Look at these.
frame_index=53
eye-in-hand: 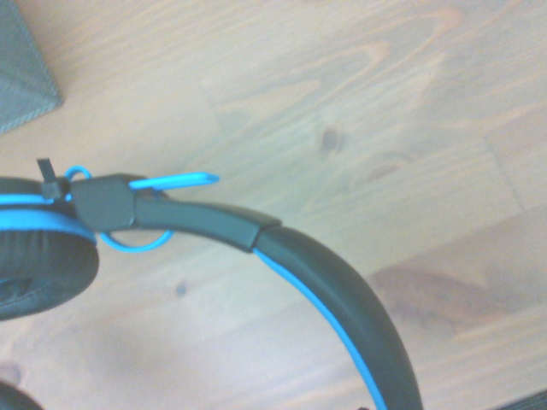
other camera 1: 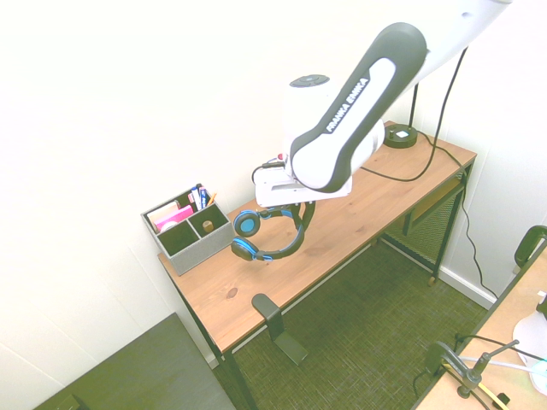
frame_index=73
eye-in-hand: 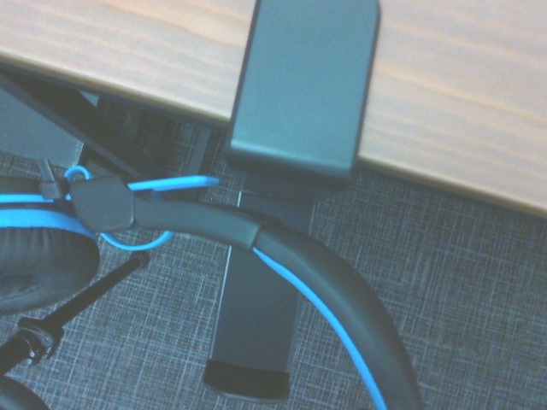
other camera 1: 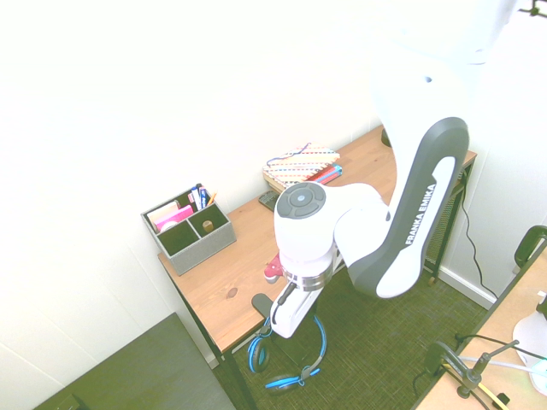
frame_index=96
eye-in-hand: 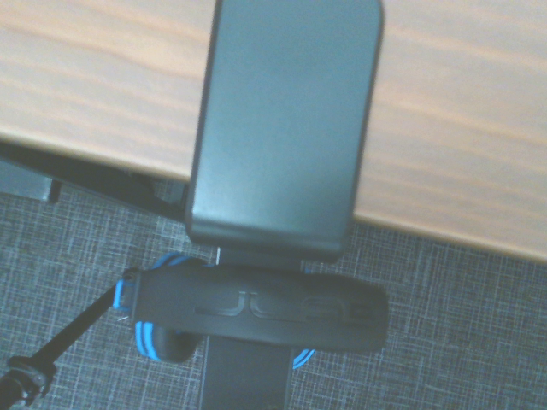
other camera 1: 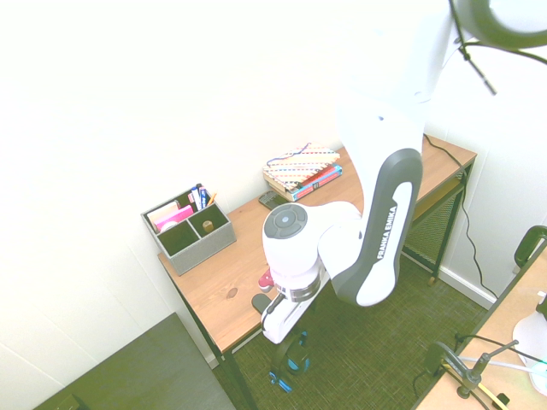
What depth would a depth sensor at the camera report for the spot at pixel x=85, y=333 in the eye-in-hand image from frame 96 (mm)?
908 millimeters from the camera.
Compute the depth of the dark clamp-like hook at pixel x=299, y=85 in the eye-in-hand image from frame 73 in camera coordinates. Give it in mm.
Depth: 162 millimeters.
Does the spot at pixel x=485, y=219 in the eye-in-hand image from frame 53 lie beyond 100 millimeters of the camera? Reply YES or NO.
YES
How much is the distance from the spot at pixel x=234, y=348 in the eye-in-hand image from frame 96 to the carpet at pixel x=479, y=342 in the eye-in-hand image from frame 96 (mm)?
It comes to 803 millimeters.
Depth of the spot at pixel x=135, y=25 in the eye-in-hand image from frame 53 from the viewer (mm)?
I'd say 281 millimeters.
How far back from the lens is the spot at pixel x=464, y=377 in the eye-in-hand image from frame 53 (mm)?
The camera is 256 millimeters from the spot at pixel x=464, y=377 in the eye-in-hand image from frame 53.
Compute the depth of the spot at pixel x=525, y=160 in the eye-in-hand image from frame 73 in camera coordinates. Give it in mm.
Looks like 167 millimeters.
